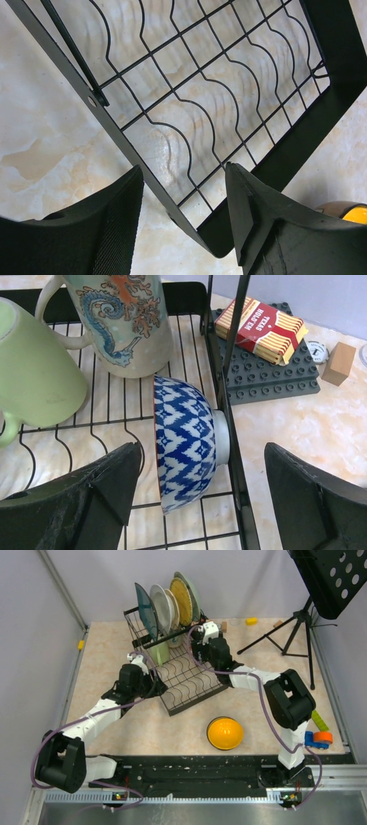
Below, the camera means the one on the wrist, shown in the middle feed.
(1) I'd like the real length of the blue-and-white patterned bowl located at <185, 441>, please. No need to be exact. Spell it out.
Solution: nine centimetres
